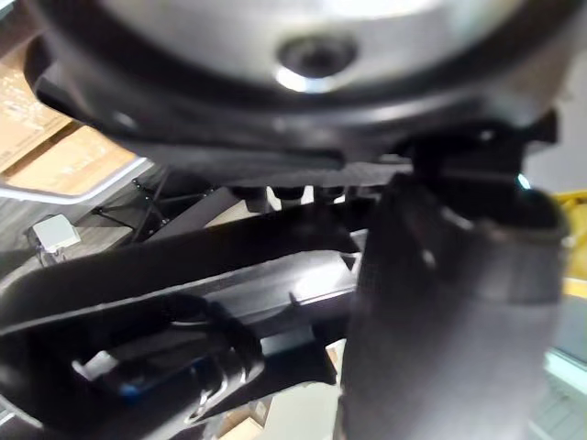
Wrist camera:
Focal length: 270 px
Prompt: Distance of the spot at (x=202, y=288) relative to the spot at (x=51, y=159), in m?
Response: Around 0.539 metres, point to point.

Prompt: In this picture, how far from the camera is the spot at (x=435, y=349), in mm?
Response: It's about 49 millimetres away.

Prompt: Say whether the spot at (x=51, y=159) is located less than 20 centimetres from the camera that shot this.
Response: nope

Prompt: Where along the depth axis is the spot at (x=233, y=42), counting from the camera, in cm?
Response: The camera is 3.9 centimetres from the spot at (x=233, y=42).

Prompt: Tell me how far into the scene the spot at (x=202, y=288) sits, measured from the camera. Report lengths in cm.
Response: Estimated at 10.0 centimetres.

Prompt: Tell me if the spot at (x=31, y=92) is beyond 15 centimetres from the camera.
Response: yep

